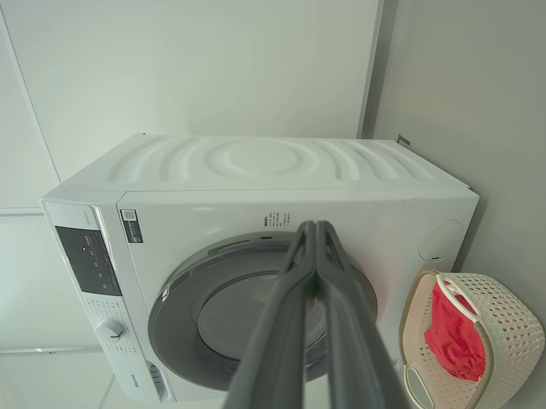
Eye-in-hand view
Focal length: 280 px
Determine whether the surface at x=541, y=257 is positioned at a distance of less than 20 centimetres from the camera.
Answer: No.
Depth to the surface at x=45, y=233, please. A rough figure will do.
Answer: 114 centimetres.
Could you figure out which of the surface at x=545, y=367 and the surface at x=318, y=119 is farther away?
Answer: The surface at x=318, y=119.
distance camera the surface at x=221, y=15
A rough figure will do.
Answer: 85 centimetres.
